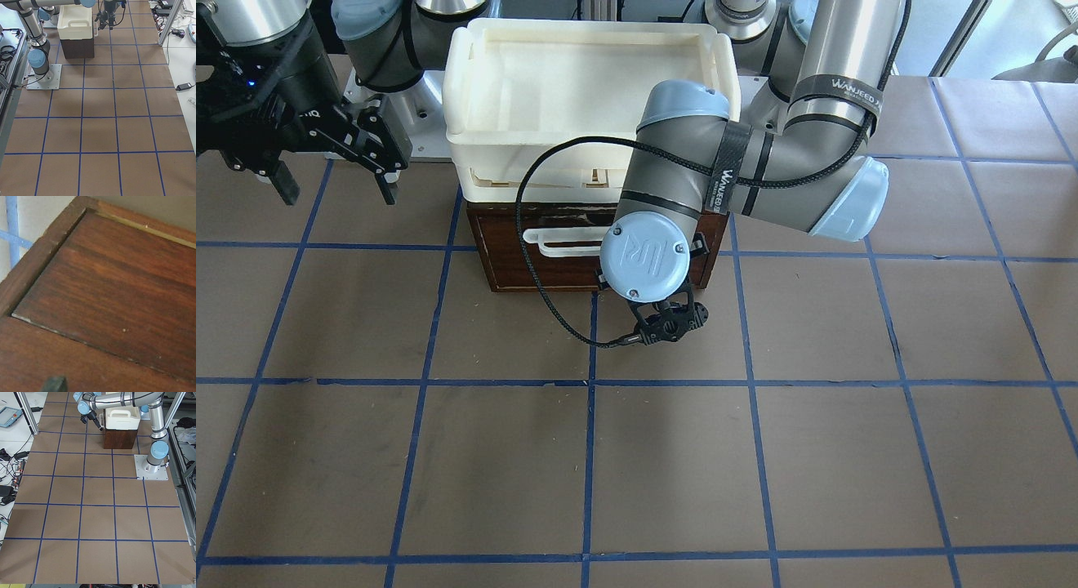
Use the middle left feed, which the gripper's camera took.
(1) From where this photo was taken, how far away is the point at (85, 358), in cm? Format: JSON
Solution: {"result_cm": 17.8}
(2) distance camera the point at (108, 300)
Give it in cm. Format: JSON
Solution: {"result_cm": 20.3}
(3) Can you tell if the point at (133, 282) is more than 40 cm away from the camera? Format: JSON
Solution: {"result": false}
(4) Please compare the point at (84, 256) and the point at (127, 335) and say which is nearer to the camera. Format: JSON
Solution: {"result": "point at (127, 335)"}
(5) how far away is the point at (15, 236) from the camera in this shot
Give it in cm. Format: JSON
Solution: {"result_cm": 32.9}
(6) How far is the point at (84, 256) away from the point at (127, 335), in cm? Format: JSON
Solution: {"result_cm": 6.2}
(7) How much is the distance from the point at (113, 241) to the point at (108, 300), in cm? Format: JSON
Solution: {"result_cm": 5.0}
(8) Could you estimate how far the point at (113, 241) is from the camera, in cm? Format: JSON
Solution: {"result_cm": 23.6}
